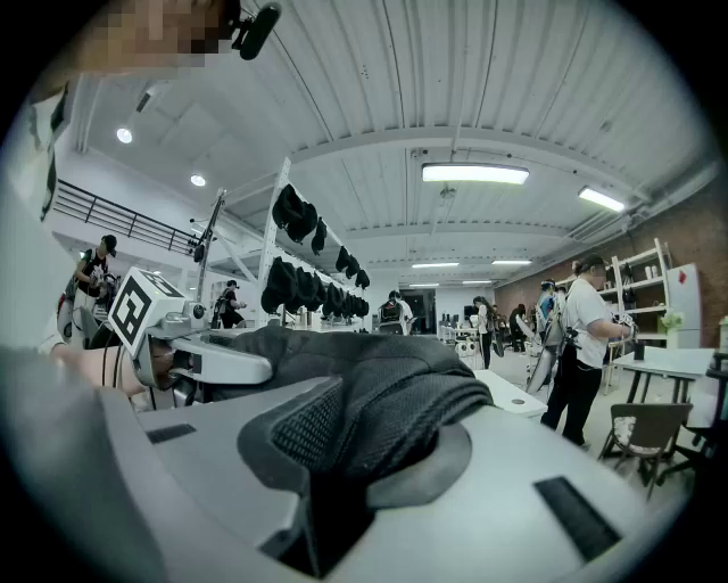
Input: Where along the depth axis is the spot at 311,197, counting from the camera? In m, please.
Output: About 2.343 m.
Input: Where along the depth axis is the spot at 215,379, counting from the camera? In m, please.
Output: About 0.103 m.
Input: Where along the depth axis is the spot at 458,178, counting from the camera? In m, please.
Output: About 1.445 m.
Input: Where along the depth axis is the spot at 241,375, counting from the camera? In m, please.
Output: About 0.115 m.
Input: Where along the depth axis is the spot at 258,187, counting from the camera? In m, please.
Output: About 0.822 m.
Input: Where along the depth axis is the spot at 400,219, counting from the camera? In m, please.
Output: About 2.943 m.
